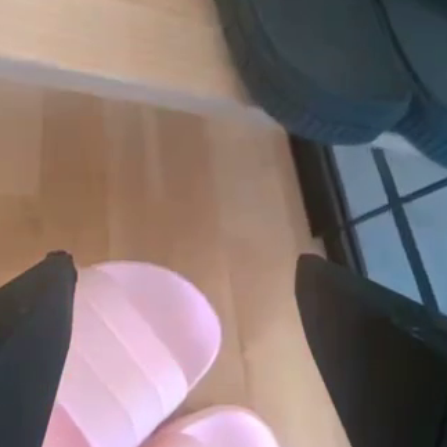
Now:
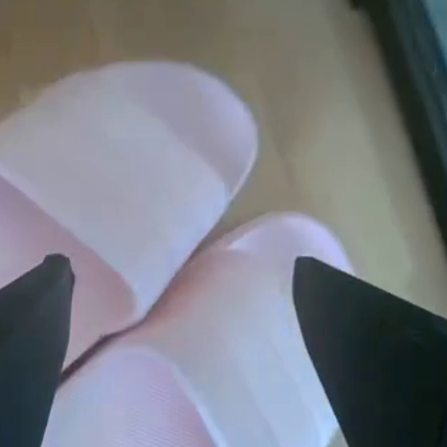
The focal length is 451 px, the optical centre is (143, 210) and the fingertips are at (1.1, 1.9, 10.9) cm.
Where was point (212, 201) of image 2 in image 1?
[172, 388]
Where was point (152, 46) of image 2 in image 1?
[150, 250]
